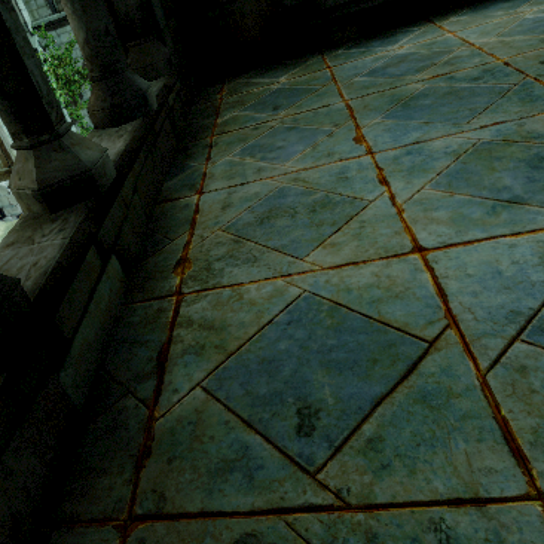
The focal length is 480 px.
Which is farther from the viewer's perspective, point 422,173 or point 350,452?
point 422,173

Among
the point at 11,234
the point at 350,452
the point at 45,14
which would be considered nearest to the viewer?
the point at 350,452

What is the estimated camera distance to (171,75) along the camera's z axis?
3.33 metres

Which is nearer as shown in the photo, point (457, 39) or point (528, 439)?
point (528, 439)

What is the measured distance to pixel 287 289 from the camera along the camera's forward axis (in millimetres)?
1684

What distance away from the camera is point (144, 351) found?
156 cm

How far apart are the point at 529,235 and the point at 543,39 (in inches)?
82.2

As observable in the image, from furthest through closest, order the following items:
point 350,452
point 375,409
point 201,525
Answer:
point 375,409, point 350,452, point 201,525

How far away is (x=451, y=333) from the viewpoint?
138 centimetres

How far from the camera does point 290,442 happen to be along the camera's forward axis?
1185mm

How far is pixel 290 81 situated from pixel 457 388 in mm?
3139

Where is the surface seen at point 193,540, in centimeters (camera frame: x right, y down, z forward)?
(-18, 59, 102)

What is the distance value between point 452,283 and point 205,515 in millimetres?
987

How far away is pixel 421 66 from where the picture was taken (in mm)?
3308

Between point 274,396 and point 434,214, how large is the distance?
0.97 metres

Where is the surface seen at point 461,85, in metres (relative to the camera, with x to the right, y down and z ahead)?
(1.01, -1.02, 2.86)

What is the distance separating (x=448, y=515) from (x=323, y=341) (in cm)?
56

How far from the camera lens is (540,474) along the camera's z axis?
1038 millimetres

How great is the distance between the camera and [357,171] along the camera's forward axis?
7.52 ft

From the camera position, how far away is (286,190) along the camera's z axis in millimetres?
2296

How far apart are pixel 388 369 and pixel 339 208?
901 millimetres

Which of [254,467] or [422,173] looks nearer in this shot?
[254,467]

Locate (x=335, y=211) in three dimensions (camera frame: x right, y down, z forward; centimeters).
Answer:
(24, -25, 204)
